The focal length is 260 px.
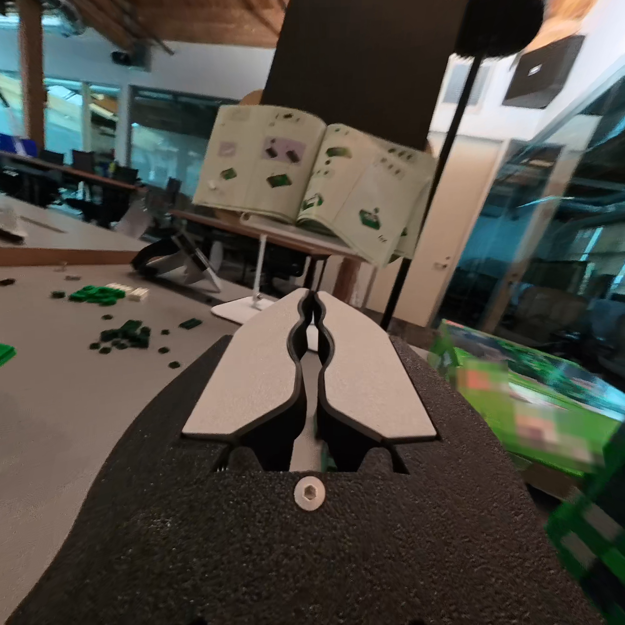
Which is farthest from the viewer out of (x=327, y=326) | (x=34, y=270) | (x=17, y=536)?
(x=34, y=270)

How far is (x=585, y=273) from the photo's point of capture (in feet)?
13.46

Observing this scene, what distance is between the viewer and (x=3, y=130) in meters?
4.30

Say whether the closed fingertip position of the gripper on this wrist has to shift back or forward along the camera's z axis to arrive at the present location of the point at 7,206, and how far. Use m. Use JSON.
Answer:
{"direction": "forward", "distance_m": 0.297}

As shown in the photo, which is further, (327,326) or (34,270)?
(34,270)

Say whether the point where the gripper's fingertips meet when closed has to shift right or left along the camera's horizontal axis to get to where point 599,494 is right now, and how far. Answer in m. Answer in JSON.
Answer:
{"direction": "right", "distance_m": 0.111}

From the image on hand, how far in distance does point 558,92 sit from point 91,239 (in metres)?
3.97

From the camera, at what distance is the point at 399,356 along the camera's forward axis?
0.284 feet

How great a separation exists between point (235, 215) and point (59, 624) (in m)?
0.46

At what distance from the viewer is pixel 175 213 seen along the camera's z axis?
200.2 cm

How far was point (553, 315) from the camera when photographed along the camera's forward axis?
2.61 metres

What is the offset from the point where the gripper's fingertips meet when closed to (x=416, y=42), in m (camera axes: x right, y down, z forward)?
(0.171, -0.434, 0.287)

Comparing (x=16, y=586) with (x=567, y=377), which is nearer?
(x=16, y=586)

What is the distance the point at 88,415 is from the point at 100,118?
23.669 ft

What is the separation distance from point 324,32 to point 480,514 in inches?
24.99

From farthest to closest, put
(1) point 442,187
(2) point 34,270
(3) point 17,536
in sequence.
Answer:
(1) point 442,187 > (2) point 34,270 > (3) point 17,536

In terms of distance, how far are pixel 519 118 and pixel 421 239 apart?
157.0cm

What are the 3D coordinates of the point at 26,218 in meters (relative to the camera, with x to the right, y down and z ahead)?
(-0.696, -0.228, 0.639)

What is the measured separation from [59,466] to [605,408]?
469 mm

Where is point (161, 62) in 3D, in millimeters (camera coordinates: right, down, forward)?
(-2425, -4006, 4205)

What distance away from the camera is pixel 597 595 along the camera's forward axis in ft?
0.32

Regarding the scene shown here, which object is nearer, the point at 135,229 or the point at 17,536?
the point at 17,536

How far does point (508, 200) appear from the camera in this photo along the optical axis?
324.8 cm

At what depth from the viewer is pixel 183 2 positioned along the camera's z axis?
12.288ft

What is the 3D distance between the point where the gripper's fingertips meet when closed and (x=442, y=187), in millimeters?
3879

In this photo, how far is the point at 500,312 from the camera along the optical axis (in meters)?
3.29

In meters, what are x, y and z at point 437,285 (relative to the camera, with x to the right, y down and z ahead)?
(1.698, -0.369, 3.557)
